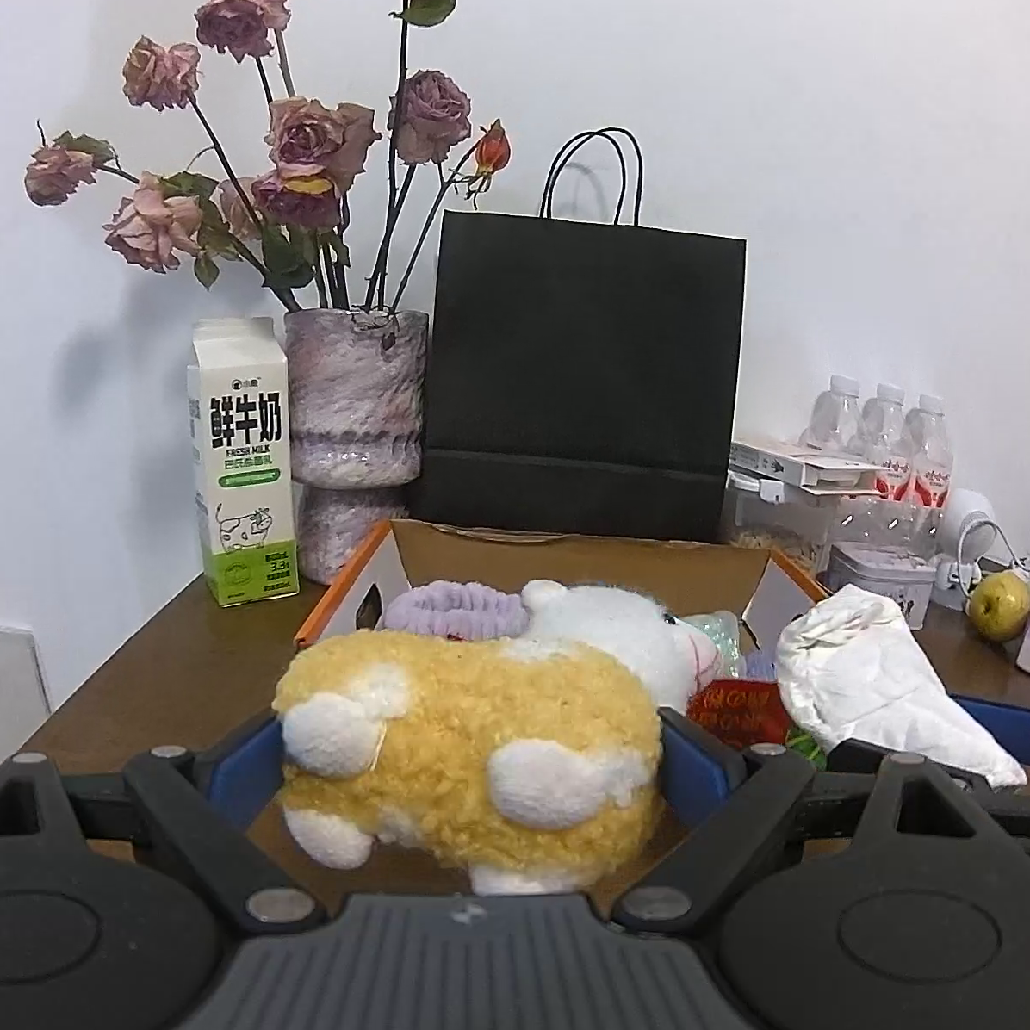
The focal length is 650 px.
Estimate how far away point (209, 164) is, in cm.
54.0
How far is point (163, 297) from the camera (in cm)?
59.1
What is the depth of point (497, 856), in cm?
11.6
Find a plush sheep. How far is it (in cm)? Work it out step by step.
Position in the image: (474, 744)
Edge pixels: (283, 737), (659, 737)
Apparent size = 659 − 283 = 376 px
True size ≈ 7.9 cm
Depth = focal length × true size / apparent size = 650 × 7.9 / 376 = 13.7 cm
